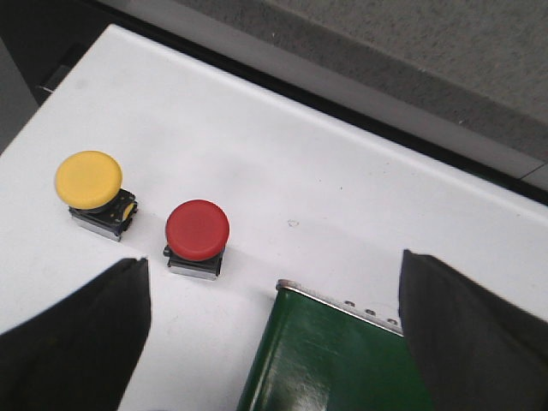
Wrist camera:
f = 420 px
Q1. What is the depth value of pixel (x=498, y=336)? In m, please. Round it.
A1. 0.07 metres from the camera.

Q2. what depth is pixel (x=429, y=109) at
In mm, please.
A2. It's roughly 345 millimetres from the lens.

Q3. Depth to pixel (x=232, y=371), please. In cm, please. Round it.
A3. About 29 centimetres from the camera.

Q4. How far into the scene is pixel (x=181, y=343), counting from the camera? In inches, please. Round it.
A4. Around 12 inches.

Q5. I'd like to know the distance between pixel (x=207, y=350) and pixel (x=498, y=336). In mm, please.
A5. About 254 millimetres apart.

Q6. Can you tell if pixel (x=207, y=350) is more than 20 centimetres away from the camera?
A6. yes

